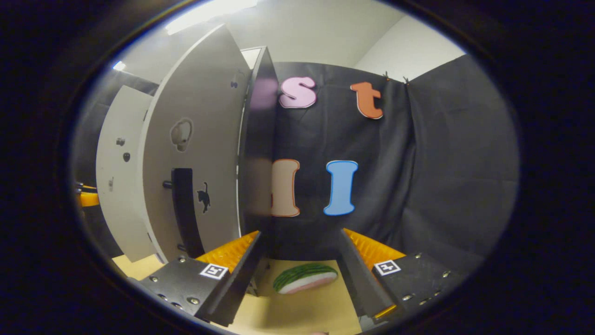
> Which sits in front relative to the camera, pixel (386, 103) or pixel (192, 157)?
pixel (192, 157)
> From this vantage point, how far off is pixel (401, 222), in millimeters?
697
> depth from camera for pixel (247, 82)
(Unit: millimeters)
338
> is pixel (214, 115) closer than 130 mm to the camera
True or false?
false
> Using depth, how far is pixel (247, 82) from pixel (236, 231), in millimeters?
457
> So is pixel (237, 143) further from the camera than 800 mm, would you say? True or false?
false
> So is pixel (236, 231) further from the camera than 720 mm, would you say? True or false?
false
